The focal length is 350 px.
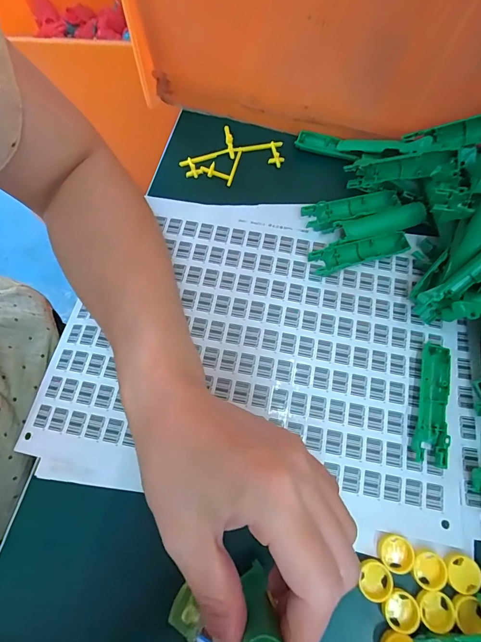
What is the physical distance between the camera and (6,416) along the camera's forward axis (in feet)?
0.985

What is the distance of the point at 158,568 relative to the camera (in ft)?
0.697

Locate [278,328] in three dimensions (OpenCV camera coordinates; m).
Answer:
(0.027, 0.006, 0.250)

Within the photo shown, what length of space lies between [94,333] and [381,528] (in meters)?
0.229

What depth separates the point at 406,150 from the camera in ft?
0.880

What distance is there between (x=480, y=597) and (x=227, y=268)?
0.835 ft

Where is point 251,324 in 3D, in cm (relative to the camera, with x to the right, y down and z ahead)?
(0.8, 0.2, 25.1)

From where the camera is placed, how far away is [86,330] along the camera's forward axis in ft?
0.833

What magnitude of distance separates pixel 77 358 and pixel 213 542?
0.527 feet

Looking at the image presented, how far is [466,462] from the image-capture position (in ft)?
0.736

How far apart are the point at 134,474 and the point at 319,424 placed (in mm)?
124

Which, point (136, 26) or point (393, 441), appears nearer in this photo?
point (393, 441)

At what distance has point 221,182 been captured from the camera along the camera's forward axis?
0.297 meters

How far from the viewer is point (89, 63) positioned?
1.543ft

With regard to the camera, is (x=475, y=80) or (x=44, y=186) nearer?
(x=44, y=186)

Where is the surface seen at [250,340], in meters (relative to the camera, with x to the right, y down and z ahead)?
(0.007, 0.014, 0.247)

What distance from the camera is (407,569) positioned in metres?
0.201

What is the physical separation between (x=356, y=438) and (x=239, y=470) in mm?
119

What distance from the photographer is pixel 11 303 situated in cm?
36.0

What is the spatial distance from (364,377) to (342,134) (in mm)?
206

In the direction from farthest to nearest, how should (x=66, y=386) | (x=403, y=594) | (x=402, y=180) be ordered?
(x=402, y=180) → (x=66, y=386) → (x=403, y=594)

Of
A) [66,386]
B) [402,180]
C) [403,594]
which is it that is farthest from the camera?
[402,180]

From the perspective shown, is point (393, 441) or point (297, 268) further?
point (297, 268)
